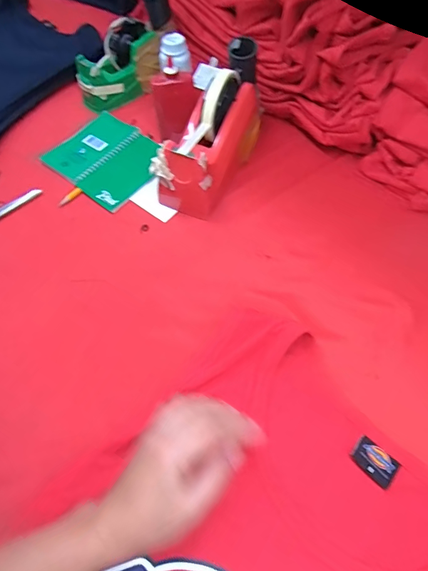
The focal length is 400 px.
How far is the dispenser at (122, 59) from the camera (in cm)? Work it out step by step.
Opposite edges: (117, 18), (117, 108)
Real size ≈ 14.3 cm
Apparent size = 108 - 18 = 90 px
Distance = focal length × real size / apparent size = 400 × 14.3 / 90 = 63.6 cm
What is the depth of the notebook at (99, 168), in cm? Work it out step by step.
Opposite edges: (40, 159), (159, 146)
Real size ≈ 17.6 cm
Apparent size = √((159 - 40)² + (159 - 146)²) = 120 px
Distance = focal length × real size / apparent size = 400 × 17.6 / 120 = 58.7 cm
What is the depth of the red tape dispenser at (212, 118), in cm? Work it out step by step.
Opposite edges: (257, 46), (157, 195)
Real size ≈ 23.9 cm
Apparent size = √((257 - 157)² + (195 - 46)²) = 179 px
Distance = focal length × real size / apparent size = 400 × 23.9 / 179 = 53.4 cm
